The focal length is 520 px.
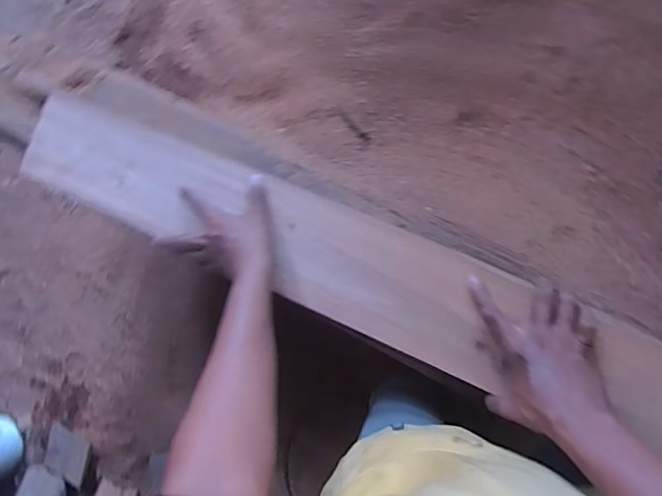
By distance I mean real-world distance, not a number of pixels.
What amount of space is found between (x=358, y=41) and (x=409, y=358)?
53.0 cm

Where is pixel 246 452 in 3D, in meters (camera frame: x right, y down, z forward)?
(-0.073, 0.173, 0.450)

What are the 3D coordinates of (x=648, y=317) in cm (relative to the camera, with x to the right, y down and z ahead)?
(43.0, 9.3, 76.0)

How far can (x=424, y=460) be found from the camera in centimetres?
50.3

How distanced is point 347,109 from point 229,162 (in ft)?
0.862

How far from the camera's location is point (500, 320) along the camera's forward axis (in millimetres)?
605

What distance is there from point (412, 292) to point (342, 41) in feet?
1.517

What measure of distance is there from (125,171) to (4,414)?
110.1 centimetres

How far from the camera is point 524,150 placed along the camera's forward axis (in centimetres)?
82.3

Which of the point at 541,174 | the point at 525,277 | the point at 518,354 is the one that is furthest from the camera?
the point at 541,174

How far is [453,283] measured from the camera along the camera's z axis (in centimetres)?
66.5

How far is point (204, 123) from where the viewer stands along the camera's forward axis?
2.503 feet

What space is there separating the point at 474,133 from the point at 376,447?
0.514m

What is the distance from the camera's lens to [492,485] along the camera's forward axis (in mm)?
415

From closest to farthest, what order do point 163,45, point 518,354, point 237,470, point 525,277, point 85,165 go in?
point 237,470 < point 518,354 < point 525,277 < point 85,165 < point 163,45

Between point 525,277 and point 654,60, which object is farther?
point 654,60

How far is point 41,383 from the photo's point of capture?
56.54 inches

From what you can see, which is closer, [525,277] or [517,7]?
[525,277]

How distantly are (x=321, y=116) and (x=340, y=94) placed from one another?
0.050 meters

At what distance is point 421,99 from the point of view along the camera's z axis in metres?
0.871

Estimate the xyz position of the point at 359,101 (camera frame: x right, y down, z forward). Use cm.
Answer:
(4.6, -24.9, 88.1)

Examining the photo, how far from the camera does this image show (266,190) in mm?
681

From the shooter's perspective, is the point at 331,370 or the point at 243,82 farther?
the point at 331,370
